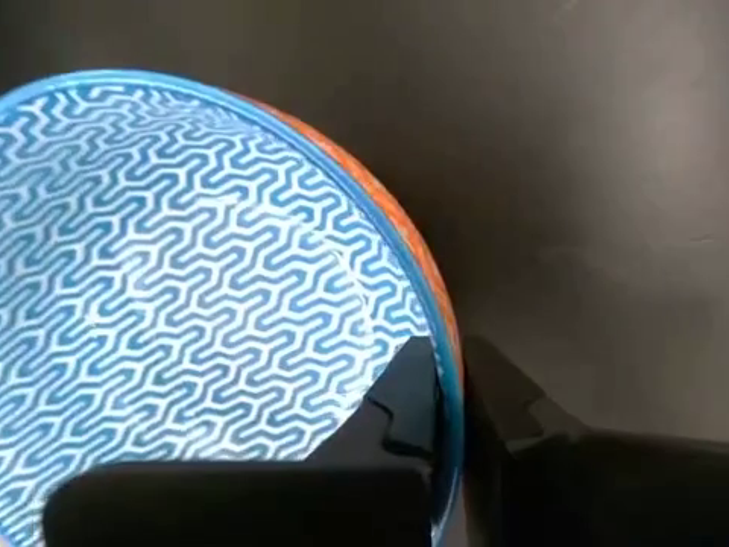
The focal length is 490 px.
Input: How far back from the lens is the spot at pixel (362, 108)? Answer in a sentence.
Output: Measured from the camera, the spot at pixel (362, 108) is 17.7 centimetres away.
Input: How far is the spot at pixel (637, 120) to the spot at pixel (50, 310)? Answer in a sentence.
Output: The real-world distance between the spot at pixel (637, 120) and the spot at pixel (50, 310) is approximately 18.2 centimetres.
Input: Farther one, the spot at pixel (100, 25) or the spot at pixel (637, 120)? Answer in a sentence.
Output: Between the spot at pixel (100, 25) and the spot at pixel (637, 120), the greater distance from the camera belongs to the spot at pixel (100, 25).
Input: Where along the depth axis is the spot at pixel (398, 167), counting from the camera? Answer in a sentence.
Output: From the viewpoint of this photo, the spot at pixel (398, 167) is 17.5 centimetres away.
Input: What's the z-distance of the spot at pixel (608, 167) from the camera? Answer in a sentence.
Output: The spot at pixel (608, 167) is at a depth of 15.5 centimetres.
